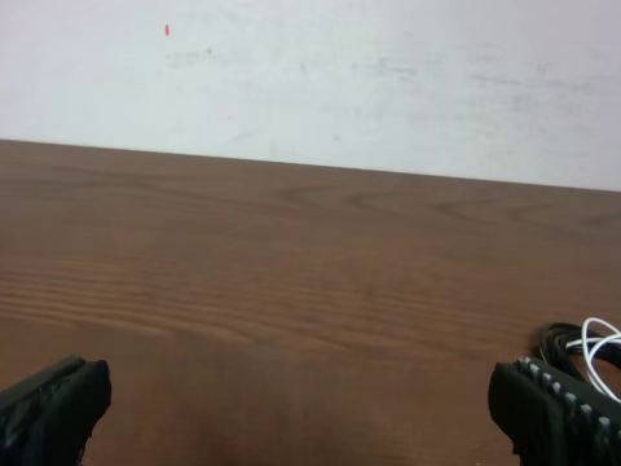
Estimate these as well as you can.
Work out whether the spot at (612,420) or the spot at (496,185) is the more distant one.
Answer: the spot at (496,185)
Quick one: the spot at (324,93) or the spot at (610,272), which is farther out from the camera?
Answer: the spot at (324,93)
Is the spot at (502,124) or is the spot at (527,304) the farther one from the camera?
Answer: the spot at (502,124)
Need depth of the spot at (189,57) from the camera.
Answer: 549 millimeters
